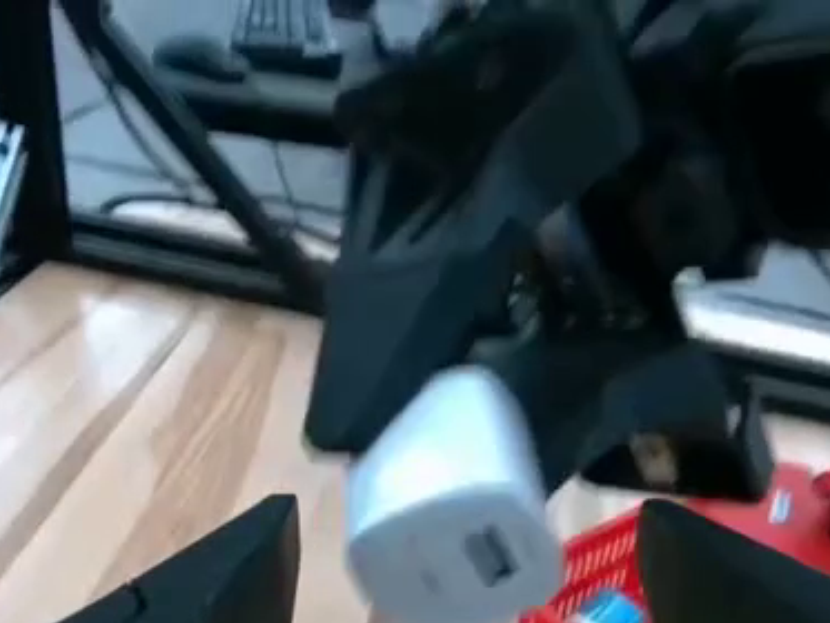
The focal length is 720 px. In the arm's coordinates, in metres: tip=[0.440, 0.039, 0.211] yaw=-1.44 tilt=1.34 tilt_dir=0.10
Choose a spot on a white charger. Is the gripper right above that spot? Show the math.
White charger: at (448, 517)
Where the gripper would land: (473, 526)
Gap right in the image ≈ -0.005 m
Gap up in the image ≈ -0.008 m
Image right, in the arm's axes = (cos(yaw), sin(yaw)) = (cos(-1.44), sin(-1.44)) = (0.130, -0.991)
Image up, in the arm's axes = (-sin(yaw), cos(yaw)) = (0.991, 0.130)
Move = gap right × image right + gap up × image up = -0.005 × (0.130, -0.991) + (-0.008) × (0.991, 0.130) = (-0.009, 0.004) m
Goal = tip + move = (0.440, 0.039) + (-0.009, 0.004) = (0.431, 0.043) m
Length of the move = √((-0.009)² + 0.004²) = 0.010 m
Lined up (within 0.02 m)? 0.010 < 0.02, so yes
